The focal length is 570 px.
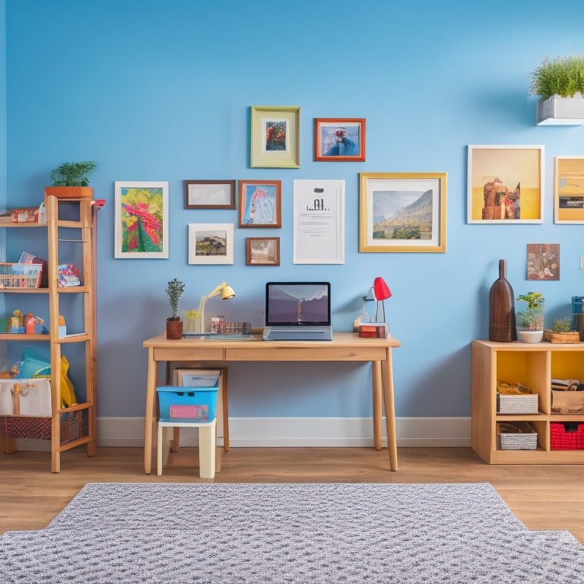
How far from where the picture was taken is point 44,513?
2.56 m

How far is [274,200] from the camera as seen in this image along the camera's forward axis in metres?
3.55

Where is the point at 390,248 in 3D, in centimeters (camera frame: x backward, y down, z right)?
(-356, -27, 62)

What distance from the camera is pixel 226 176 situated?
3555mm

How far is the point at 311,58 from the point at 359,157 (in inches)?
26.7

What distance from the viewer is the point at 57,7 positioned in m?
3.50

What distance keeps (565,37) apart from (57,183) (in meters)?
3.26

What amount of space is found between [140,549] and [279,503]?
689mm

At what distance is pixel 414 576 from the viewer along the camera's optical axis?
2006mm

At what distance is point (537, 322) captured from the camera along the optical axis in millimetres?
3402

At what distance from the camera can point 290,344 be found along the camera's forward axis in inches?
121

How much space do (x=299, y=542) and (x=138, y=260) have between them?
80.0 inches

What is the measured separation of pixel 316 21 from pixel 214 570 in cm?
310

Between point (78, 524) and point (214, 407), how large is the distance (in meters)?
0.88

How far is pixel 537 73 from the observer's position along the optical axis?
349cm

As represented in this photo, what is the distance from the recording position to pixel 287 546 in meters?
2.23

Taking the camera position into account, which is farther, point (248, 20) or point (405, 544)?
point (248, 20)

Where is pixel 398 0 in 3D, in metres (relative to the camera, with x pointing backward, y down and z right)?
(-3.53, -1.82, 0.66)

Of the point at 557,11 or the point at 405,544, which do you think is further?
the point at 557,11

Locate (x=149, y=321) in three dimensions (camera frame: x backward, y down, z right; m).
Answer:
(-3.59, 0.19, -0.90)
